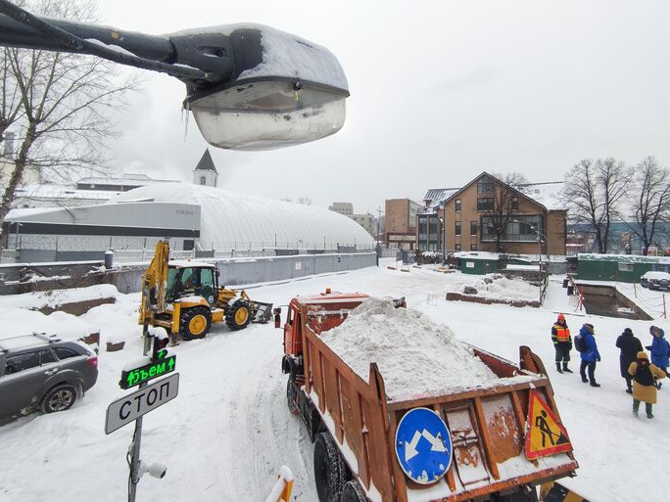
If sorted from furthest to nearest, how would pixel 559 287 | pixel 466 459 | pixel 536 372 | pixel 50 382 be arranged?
pixel 559 287 > pixel 50 382 > pixel 536 372 > pixel 466 459

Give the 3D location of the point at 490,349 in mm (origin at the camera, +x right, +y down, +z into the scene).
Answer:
(4924, 3134, 10698)

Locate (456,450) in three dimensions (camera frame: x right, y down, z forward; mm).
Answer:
(1170, 1913, 3246)

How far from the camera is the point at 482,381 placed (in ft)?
14.0

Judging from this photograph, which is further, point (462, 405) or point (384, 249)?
point (384, 249)

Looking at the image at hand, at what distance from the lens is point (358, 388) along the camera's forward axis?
11.7 feet

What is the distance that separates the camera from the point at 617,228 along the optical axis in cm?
6553

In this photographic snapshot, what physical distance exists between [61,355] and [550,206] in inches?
2137

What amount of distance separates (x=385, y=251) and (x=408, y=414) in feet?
197

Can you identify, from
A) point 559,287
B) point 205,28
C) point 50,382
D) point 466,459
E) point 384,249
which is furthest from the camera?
point 384,249

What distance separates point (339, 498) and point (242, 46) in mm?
4510

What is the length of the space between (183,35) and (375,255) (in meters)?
43.0

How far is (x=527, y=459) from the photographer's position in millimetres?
3392

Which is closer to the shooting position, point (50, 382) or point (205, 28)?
point (205, 28)

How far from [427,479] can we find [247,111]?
10.6 feet

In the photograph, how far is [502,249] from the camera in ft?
158

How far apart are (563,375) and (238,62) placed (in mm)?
10452

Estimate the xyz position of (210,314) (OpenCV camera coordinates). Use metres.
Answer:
(-4.19, 2.14, 11.75)

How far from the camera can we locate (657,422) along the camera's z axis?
6394 mm

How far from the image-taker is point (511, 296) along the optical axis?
19381 millimetres

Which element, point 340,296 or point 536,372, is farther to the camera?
point 340,296

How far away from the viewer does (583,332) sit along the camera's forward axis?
326 inches

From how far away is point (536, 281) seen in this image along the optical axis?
84.4 ft
